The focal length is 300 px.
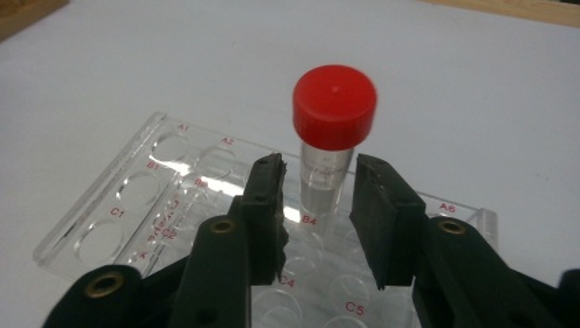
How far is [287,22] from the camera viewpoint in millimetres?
316

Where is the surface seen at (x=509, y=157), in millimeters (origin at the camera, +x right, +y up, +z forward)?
(158, 4, 212)

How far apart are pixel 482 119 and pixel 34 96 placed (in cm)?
37.7

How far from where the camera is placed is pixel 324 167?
0.085 metres

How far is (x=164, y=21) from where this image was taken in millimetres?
323

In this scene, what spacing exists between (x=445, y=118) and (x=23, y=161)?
1.058ft

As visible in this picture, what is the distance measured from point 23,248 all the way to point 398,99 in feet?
0.931

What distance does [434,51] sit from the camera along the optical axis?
282mm

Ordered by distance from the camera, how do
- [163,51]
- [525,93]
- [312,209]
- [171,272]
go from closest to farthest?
[171,272] < [312,209] < [525,93] < [163,51]

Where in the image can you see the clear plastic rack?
[137, 170]

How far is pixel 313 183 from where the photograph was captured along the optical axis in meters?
0.097

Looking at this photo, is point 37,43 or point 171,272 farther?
point 37,43

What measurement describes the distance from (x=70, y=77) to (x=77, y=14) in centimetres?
11.5

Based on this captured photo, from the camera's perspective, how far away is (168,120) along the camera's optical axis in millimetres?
145

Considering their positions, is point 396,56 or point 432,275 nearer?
point 432,275

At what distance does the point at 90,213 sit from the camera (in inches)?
4.57

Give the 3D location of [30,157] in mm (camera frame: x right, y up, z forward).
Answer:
(-194, 4, 221)

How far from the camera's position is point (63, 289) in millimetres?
168
